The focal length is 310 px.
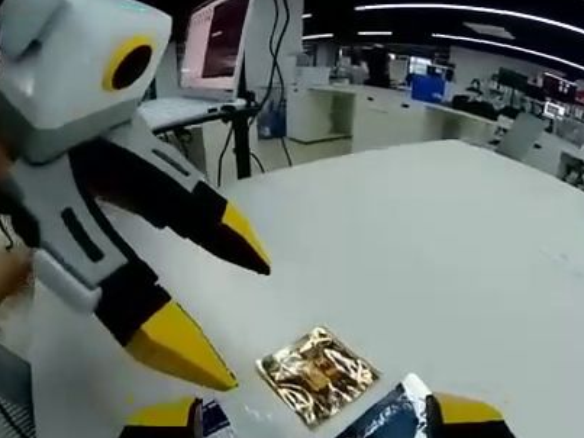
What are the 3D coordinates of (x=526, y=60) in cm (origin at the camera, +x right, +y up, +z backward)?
(396.7, 304.6, -368.3)

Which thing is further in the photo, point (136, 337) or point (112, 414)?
point (112, 414)

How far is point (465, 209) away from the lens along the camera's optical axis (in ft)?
1.433

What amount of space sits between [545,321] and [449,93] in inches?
111.68

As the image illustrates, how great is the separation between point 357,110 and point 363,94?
17.7 centimetres

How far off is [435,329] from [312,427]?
13.2cm

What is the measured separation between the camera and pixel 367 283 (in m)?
0.282

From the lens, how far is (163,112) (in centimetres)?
52.3

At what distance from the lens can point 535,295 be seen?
248 mm

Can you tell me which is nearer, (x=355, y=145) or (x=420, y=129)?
(x=420, y=129)

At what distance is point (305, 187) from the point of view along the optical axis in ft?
1.646

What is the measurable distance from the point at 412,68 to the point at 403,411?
5874 mm

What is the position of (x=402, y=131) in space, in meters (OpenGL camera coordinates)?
(0.944, 0.797, -2.505)

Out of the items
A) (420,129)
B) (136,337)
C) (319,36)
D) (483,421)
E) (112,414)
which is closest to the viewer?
(483,421)

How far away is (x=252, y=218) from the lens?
1.338ft

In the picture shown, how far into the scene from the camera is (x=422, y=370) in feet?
0.617

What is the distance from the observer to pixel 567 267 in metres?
0.289
